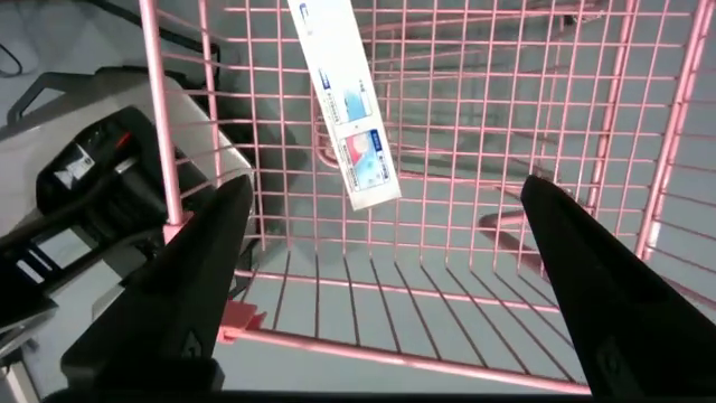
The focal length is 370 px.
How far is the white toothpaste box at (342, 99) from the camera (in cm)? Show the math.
Actual size ≈ 4.1 cm
Edge pixels: (321, 106), (374, 90)
Apparent size = √((374 − 321)² + (106 − 90)²) = 55 px
Distance = focal length × actual size / apparent size = 370 × 4.1 / 55 = 27.6 cm
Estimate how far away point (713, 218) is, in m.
0.901
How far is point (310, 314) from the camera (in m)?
1.006
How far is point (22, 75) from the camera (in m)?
0.954
